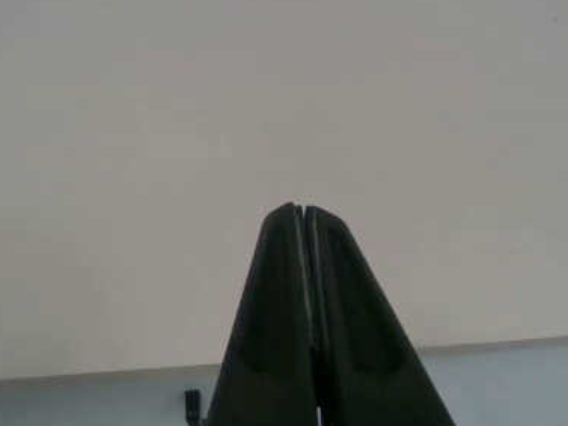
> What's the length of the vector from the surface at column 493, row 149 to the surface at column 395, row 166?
85mm
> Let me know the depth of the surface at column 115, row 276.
328mm
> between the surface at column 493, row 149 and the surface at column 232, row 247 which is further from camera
the surface at column 493, row 149
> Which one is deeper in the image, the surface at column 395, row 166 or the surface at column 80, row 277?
the surface at column 395, row 166
